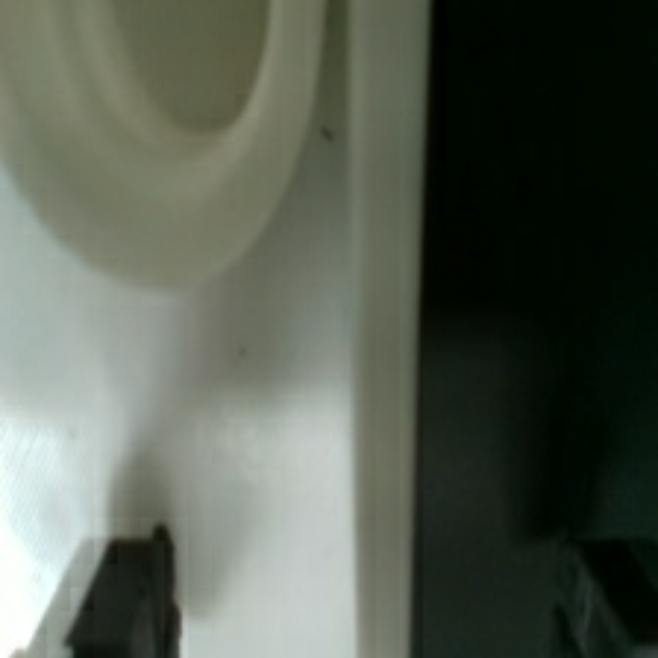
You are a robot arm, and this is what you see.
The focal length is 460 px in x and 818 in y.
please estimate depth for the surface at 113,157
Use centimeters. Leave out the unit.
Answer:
7.7
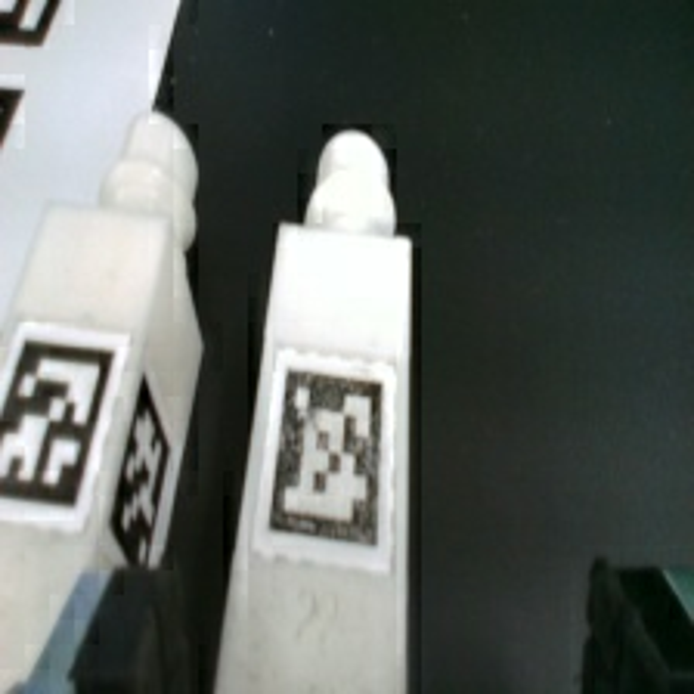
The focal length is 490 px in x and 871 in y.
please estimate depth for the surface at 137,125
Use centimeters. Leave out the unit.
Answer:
13.4
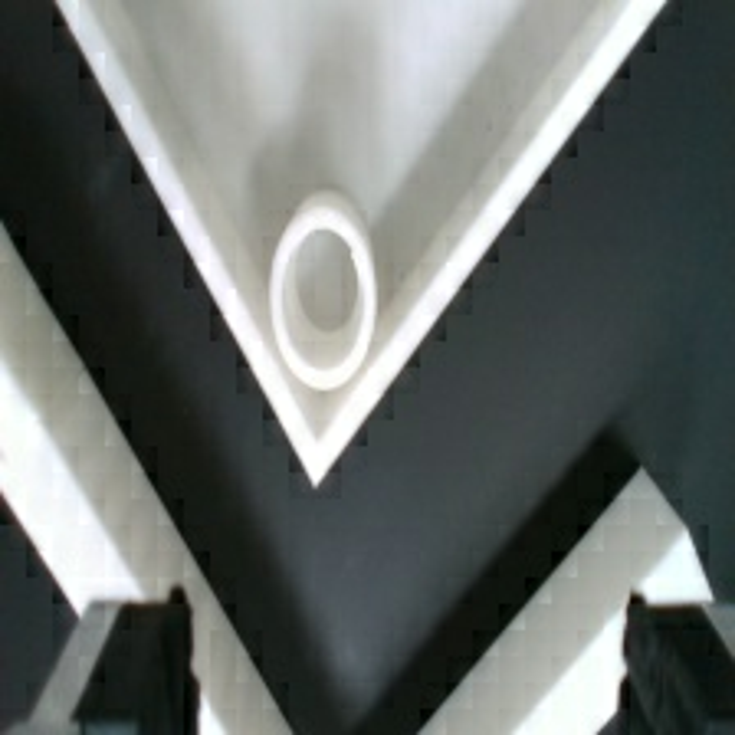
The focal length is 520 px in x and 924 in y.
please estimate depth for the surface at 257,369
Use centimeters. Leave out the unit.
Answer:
18.2
